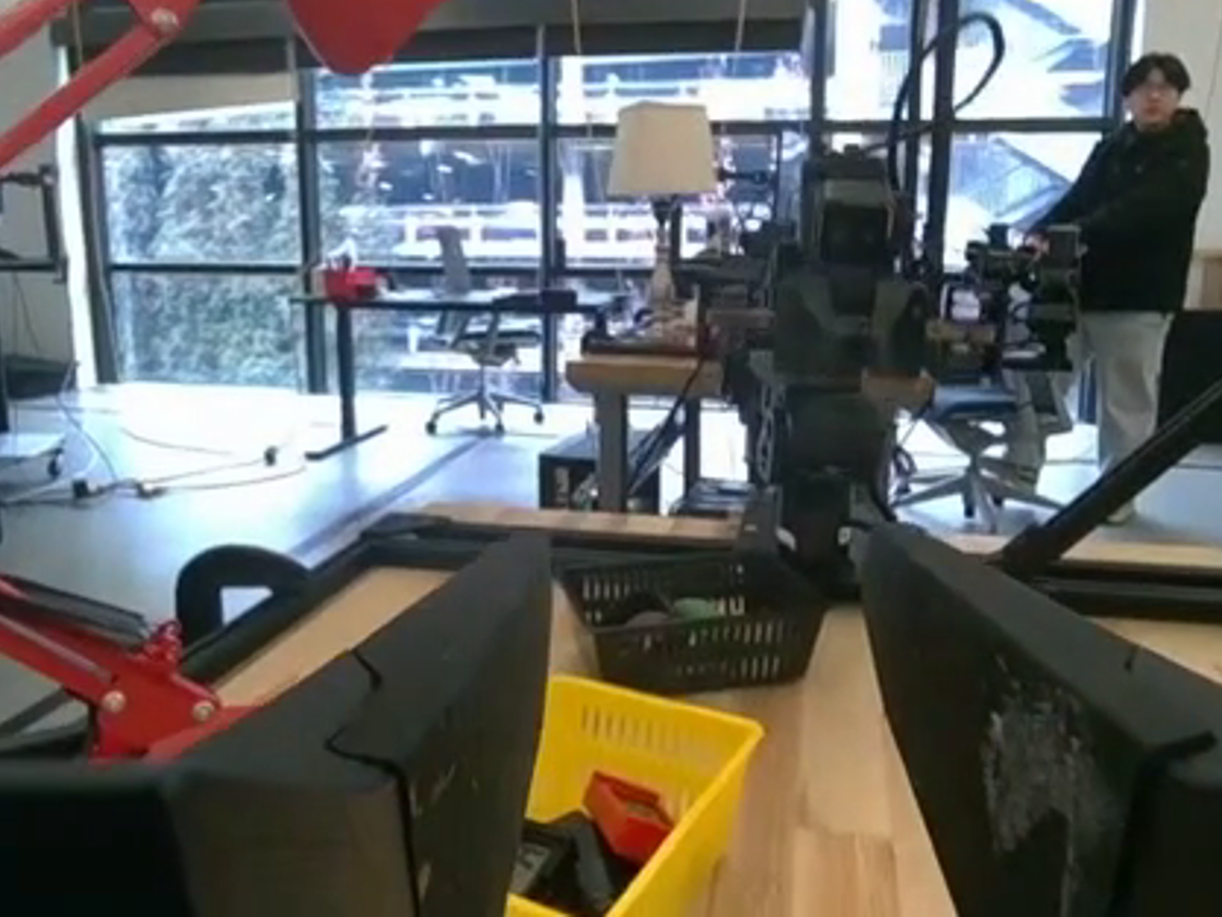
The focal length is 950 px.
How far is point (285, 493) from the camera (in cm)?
394.5
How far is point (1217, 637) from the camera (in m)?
0.657
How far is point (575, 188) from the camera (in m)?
4.426
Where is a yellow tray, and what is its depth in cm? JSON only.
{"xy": [669, 745], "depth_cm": 43.8}
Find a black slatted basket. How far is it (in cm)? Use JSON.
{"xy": [701, 622], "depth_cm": 57.4}
